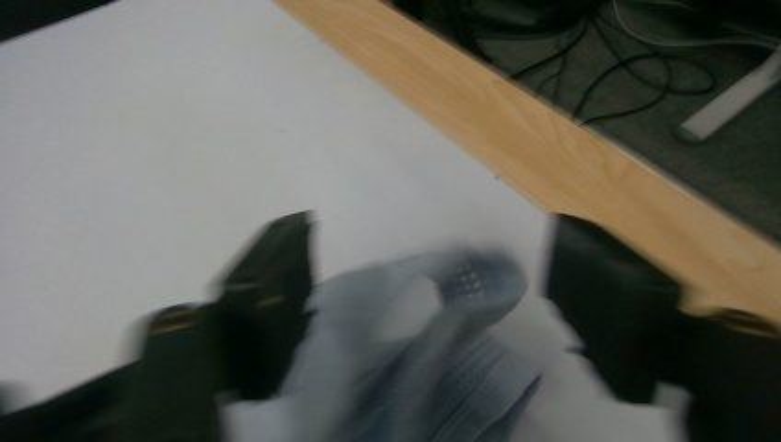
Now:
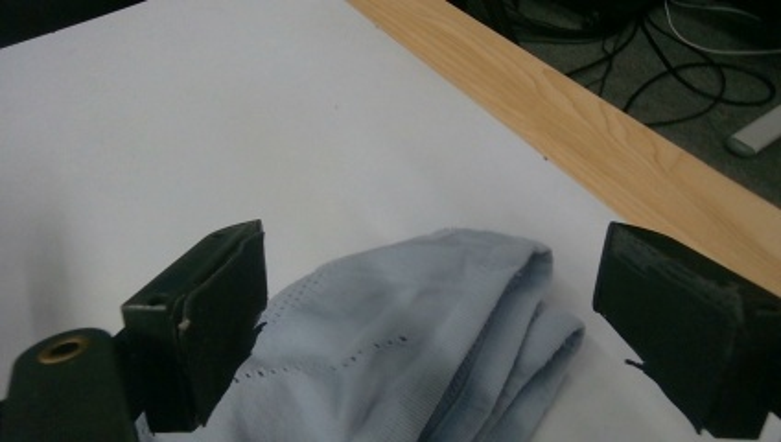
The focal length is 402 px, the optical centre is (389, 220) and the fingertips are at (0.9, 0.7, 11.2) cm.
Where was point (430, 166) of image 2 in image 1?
[382, 190]
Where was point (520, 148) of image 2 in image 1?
[471, 167]
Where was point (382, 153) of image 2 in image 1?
[332, 178]
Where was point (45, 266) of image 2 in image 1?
out of view
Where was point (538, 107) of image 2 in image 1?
[489, 120]
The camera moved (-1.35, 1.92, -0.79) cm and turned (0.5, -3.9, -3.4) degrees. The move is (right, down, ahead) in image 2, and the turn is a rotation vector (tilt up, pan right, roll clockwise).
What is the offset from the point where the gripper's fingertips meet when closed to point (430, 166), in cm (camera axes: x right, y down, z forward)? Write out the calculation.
In image 1: (382, 190)
Lens distortion: small
Corrected for the turn = (382, 190) rotated by (-0.5, 3.9, 3.4) degrees = (411, 194)
Disparity in y = 194 - 166 = 28 px
Pixels from centre = 194 - 220 = -26 px
Depth = (focal length · move down - pixels from centre · move ahead) / disparity = (402 · 1.92 - (-26) · (-0.79)) / 28 = (771.84 - 20.54) / 28 = 751.3 / 28 = 26.8 cm
Right of the camera = (x - centre x) · depth / focal length = (430 - 389) · 26.8 / 402 = 2.7 cm
Down from the camera = (y - centre y) · depth / focal length = (166 - 220) · 26.8 / 402 = -3.6 cm
From the fingertips = (right, down, depth) - fingertips = (2.7, -3.6, 26.8) - (0.9, 0.7, 11.2) = (1.8, -4.3, 15.6) cm
Is that point where the fingertips would close? no
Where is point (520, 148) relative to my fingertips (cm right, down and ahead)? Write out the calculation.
In image 1: (471, 167)
Lens distortion: small
Corrected for the turn = (471, 167) rotated by (-0.5, 3.9, 3.4) degrees = (503, 176)
Disparity in y = 176 - 148 = 28 px
Pixels from centre = 176 - 220 = -44 px
Depth = (focal length · move down - pixels from centre · move ahead) / disparity = (402 · 1.92 - (-44) · (-0.79)) / 28 = (771.84 - 34.76) / 28 = 737.08 / 28 = 26.3 cm
Right of the camera = (x - centre x) · depth / focal length = (520 - 389) · 26.3 / 402 = 8.6 cm
Down from the camera = (y - centre y) · depth / focal length = (148 - 220) · 26.3 / 402 = -4.7 cm
From the fingertips = (right, down, depth) - fingertips = (8.6, -4.7, 26.3) - (0.9, 0.7, 11.2) = (7.7, -5.4, 15.1) cm
Is that point where the fingertips would close? no
